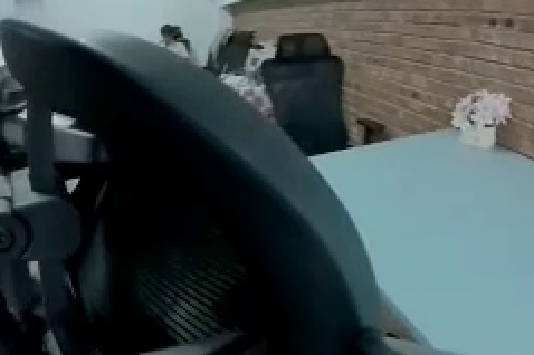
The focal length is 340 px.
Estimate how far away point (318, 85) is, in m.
2.085
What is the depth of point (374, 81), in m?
1.871
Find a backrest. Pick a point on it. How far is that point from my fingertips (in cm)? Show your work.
Where the fingertips would meet: at (294, 329), depth ≈ 10.7 cm
Backrest: at (302, 79), depth ≈ 205.4 cm
Forward = object depth − fingertip depth = 205.4 − 10.7 = 194.7 cm
Right of the fingertips ≈ -7.4 cm
Down from the fingertips ≈ -62.9 cm
Straight-line distance = √(forward² + right² + down²) = √(194.7² + (-7.4)² + (-62.9)²) = 204.7 cm
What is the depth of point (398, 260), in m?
0.662
